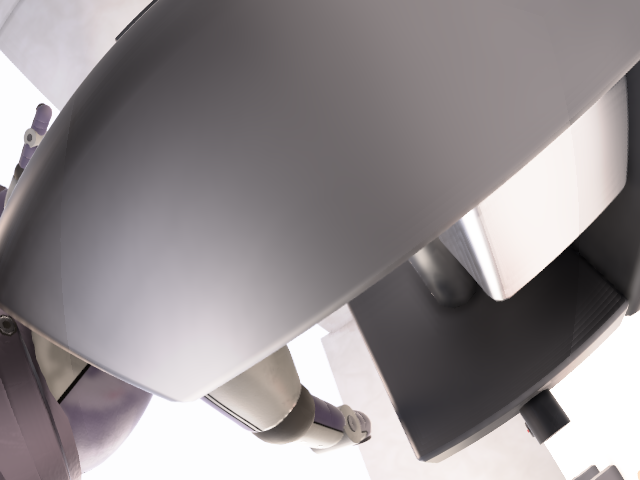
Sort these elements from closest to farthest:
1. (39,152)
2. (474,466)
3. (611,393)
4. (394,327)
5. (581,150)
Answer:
(39,152) < (581,150) < (394,327) < (611,393) < (474,466)

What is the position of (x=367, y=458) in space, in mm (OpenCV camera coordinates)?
(580, 2666, 3396)

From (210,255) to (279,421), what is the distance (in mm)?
82

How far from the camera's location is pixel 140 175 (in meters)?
0.022

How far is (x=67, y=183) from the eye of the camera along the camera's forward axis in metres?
0.020

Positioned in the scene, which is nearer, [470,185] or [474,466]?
[470,185]

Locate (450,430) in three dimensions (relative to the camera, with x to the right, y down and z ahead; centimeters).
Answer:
(5.0, 7.3, 10.6)

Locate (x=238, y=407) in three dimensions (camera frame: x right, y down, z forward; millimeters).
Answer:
(-23, 47, 82)

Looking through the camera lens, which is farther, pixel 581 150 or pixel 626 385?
pixel 626 385

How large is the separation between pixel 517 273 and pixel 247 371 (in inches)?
2.77

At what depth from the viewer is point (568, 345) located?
9.6 centimetres

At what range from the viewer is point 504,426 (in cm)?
274.1

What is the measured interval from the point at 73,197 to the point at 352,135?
0.076 ft

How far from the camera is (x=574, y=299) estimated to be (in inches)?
4.10

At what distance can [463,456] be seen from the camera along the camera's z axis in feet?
9.170

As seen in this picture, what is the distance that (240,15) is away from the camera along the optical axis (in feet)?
0.059

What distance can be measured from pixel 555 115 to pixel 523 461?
384.8 cm

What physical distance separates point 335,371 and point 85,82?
4871 mm

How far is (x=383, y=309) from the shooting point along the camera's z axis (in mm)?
161

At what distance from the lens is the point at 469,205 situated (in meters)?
0.033

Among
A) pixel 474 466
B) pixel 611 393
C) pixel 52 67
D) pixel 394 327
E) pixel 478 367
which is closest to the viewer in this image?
pixel 478 367

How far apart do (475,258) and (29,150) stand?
34.7 centimetres

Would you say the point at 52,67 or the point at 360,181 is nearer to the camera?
the point at 360,181
